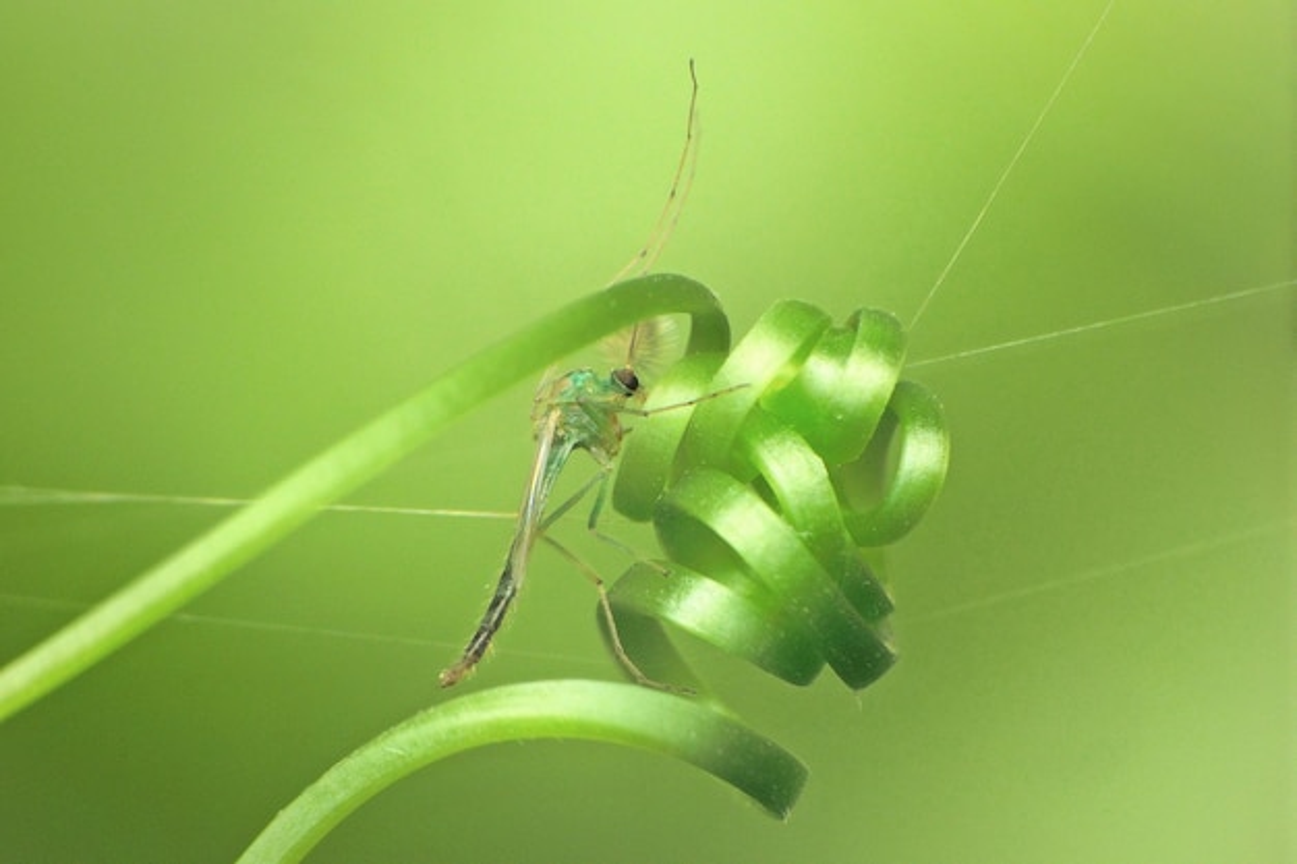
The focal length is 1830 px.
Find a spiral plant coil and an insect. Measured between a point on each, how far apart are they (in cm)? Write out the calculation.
Spiral plant coil: at (782, 496), depth ~ 2.8 cm
Insect: at (583, 427), depth ~ 3.4 cm
Offset in the image plane ~ 0.3 cm
Depth offset = 3.4 - 2.8 = 0.6 cm
Total distance = sqrt(offset in the image plane**2 + depth offset**2) = sqrt(0.3**2 + 0.6**2) = 0.7 cm
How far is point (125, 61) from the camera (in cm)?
3.9
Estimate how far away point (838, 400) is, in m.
0.028
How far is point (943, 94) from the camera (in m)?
0.039
